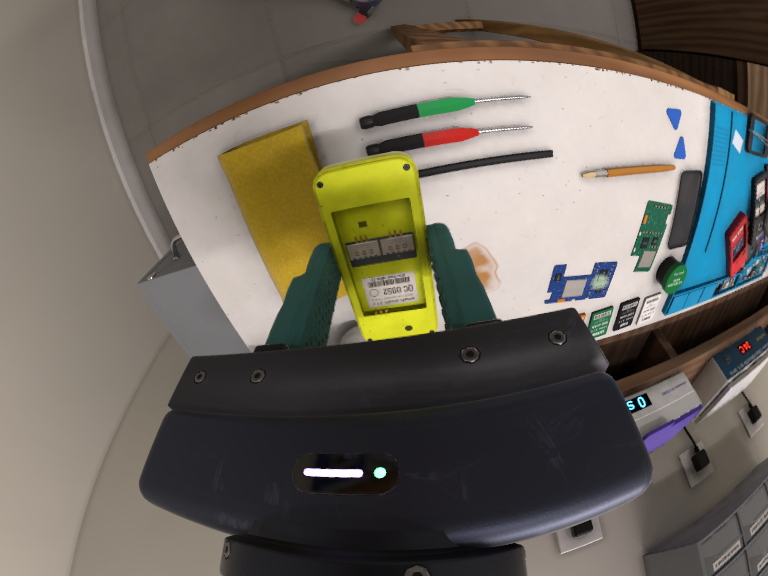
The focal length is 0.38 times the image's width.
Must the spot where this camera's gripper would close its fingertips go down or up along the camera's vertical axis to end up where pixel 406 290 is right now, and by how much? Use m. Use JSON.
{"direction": "down", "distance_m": 0.022}

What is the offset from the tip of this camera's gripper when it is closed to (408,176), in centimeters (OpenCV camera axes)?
(1.1, -2.8, -3.2)

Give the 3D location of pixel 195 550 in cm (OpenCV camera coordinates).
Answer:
(-40.4, 56.3, 34.6)

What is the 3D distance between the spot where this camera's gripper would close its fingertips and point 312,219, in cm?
8.9

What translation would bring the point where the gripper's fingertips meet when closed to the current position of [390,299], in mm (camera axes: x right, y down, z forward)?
(5, 27, 15)

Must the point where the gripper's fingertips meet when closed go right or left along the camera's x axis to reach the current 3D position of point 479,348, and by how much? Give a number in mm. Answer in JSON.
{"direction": "right", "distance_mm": 22}

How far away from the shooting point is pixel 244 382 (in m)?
0.06

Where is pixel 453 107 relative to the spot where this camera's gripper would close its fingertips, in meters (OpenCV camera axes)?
(0.047, -0.099, 0.013)

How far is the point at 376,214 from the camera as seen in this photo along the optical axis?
0.444 feet

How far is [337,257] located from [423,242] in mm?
43

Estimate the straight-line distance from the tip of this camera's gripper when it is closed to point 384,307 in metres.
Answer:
0.04

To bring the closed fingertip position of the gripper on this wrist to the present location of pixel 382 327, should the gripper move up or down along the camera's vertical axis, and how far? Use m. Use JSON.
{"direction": "down", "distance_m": 0.044}

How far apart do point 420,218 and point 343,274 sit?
0.163ft

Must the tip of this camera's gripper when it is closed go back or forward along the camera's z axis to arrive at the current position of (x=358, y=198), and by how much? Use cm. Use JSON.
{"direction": "back", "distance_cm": 2.5}

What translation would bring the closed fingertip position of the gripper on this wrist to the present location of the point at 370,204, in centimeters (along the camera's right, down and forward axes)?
(-0.5, -1.9, -1.9)

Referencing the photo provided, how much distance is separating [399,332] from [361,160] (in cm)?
10.3

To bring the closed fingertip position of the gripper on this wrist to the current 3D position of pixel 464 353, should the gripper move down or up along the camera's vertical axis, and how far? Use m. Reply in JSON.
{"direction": "down", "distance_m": 0.034}

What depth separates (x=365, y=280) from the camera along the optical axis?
158 millimetres

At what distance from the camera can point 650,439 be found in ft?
0.70

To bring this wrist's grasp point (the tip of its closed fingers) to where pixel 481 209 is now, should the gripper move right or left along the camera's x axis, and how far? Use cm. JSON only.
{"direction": "right", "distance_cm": 7.9}
